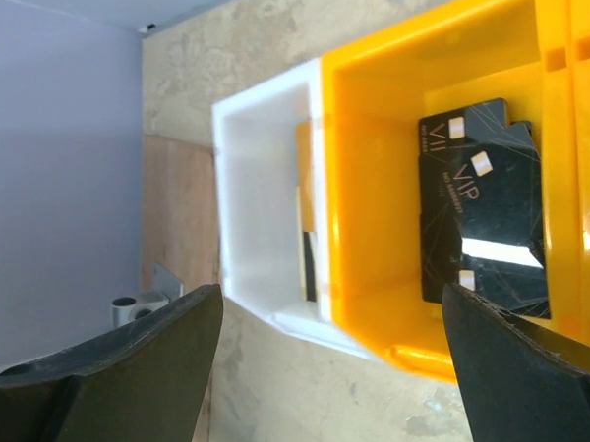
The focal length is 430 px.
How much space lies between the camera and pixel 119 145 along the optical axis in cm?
67.2

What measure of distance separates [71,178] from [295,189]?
435 millimetres

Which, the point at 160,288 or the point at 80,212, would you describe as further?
the point at 80,212

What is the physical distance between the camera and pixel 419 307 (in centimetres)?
24.9

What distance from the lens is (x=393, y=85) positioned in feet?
0.762

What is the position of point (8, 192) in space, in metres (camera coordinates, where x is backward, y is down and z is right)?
(-0.603, -0.039, -0.380)

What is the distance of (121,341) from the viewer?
0.303 feet

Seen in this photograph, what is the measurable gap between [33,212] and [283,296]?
0.452m

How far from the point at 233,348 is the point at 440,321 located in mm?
296

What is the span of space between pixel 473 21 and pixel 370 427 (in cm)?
28.5

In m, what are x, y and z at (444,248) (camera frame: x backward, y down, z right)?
(-0.235, 0.016, 0.085)

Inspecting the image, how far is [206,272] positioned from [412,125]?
32.8 cm

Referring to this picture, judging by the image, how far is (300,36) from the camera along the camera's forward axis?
358mm

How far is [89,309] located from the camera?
0.666 metres

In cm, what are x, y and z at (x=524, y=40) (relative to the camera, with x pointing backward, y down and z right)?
(-17.6, -7.9, 10.0)

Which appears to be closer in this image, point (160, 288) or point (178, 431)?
point (178, 431)

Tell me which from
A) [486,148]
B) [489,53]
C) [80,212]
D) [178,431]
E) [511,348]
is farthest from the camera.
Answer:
[80,212]

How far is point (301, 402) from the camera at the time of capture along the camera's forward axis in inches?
15.29

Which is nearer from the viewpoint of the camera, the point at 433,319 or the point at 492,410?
the point at 492,410

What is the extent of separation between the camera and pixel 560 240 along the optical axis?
13.4cm

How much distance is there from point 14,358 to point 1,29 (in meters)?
0.438

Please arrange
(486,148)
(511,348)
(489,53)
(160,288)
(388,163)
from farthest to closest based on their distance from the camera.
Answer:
(160,288)
(388,163)
(486,148)
(489,53)
(511,348)

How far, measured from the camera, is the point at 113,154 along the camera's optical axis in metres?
0.669
